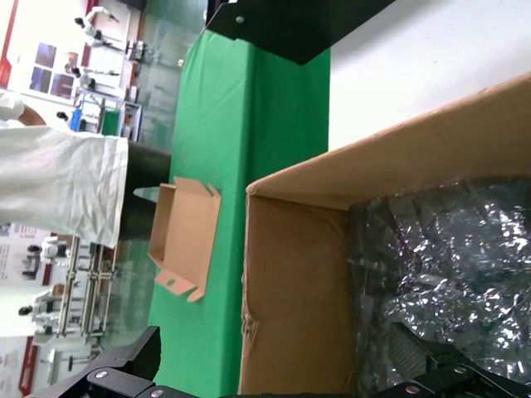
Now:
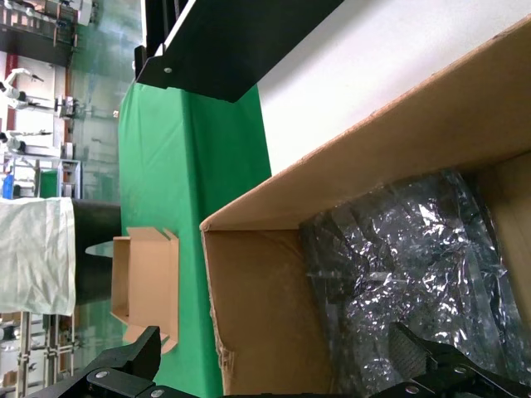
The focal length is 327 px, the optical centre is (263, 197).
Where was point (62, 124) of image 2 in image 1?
[130, 67]
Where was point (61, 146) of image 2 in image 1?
[126, 88]
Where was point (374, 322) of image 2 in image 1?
[414, 327]
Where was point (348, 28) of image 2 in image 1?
out of view
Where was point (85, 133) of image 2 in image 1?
[149, 79]
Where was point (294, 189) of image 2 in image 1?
[357, 167]
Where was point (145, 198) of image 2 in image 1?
[196, 151]
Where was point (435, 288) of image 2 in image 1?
[497, 308]
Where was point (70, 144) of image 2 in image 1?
[134, 88]
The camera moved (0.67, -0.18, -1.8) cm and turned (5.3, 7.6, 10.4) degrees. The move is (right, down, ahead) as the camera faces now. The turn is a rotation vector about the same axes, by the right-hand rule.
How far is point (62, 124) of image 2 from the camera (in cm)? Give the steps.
Same point in image 1: (130, 67)
Lens distortion: small
With the camera's turn undone = (130, 67) rotated by (-5.3, -7.6, -10.4) degrees = (61, 124)
Disparity in x = 61 - 62 = -1 px, too small to triangulate
Estimated depth ~ 742.0 cm
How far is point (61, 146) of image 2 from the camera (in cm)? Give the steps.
Same point in image 1: (126, 88)
Lens distortion: small
With the camera's turn undone = (126, 88) rotated by (-5.3, -7.6, -10.4) degrees = (60, 146)
Disparity in x = 60 - 61 = -1 px, too small to triangulate
Estimated depth ~ 706.6 cm
